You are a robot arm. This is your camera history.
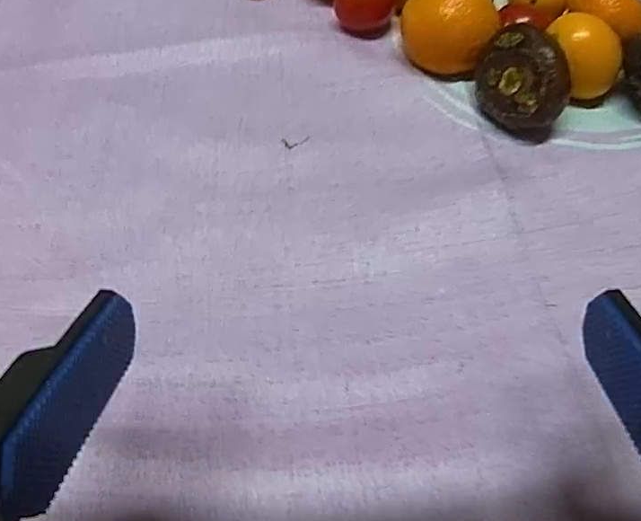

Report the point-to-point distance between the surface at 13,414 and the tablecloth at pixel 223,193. 142 millimetres
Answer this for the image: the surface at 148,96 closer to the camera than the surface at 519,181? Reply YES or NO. NO
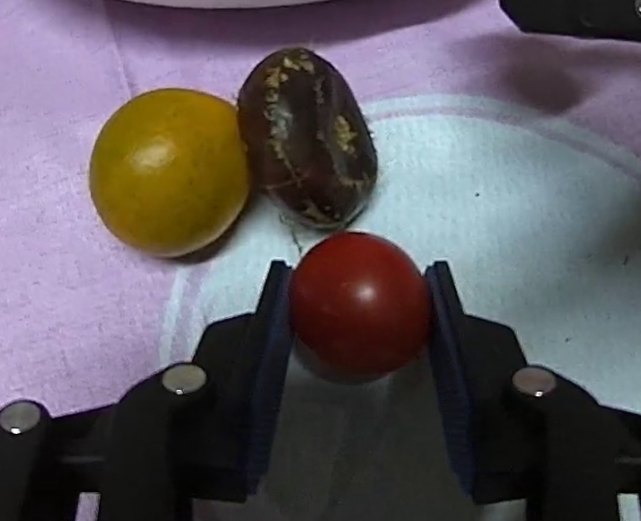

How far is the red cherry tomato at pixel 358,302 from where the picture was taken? 107 millimetres
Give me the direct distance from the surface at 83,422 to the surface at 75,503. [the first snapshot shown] 76 millimetres
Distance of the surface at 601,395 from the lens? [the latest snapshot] 120 millimetres
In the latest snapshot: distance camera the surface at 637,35 82 millimetres
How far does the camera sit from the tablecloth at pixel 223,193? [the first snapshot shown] 206 millimetres
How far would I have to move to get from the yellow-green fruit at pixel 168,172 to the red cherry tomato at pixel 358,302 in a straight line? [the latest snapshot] 48 millimetres
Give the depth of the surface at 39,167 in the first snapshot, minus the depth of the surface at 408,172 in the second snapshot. 71 millimetres
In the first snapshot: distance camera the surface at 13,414 73 millimetres
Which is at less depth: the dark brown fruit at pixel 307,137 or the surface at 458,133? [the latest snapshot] the dark brown fruit at pixel 307,137
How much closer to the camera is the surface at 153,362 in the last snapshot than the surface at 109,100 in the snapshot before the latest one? 111 millimetres
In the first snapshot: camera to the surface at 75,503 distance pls 143 millimetres
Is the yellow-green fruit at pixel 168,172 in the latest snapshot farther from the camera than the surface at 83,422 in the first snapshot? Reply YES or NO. YES
